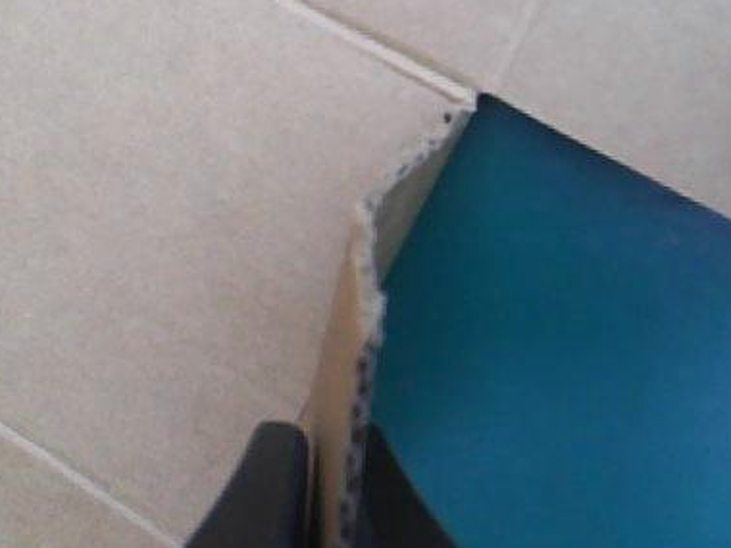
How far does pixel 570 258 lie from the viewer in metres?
0.168

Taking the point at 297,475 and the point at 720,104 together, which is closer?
the point at 297,475

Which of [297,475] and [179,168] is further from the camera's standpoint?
[179,168]

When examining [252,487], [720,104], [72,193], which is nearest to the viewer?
[252,487]

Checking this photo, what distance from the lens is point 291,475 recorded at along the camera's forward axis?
0.103 metres

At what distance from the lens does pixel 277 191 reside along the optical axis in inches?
6.89

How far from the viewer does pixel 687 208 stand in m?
0.162

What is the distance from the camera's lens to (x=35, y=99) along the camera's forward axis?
18.0cm

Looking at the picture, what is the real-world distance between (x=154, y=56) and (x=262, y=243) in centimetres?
4.0

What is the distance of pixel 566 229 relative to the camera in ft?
0.547

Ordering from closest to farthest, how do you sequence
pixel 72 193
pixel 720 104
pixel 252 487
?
pixel 252 487 → pixel 720 104 → pixel 72 193

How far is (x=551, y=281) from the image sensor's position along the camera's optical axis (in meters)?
0.170

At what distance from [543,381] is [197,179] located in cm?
7.4

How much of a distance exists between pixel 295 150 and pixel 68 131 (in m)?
0.046

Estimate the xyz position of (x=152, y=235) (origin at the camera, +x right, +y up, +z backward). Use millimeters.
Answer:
(-41, 7, -182)

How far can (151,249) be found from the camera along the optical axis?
182 millimetres

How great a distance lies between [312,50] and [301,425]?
0.071 metres

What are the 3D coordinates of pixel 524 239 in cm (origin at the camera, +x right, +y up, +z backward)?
(2.8, 0.6, -16.9)

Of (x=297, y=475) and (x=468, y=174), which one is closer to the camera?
(x=297, y=475)

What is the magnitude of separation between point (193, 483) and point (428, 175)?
0.079 meters

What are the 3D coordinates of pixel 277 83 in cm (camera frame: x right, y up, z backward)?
(-1.6, 3.5, -17.0)

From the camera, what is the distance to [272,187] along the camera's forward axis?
6.90 inches

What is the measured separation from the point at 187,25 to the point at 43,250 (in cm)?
5.4
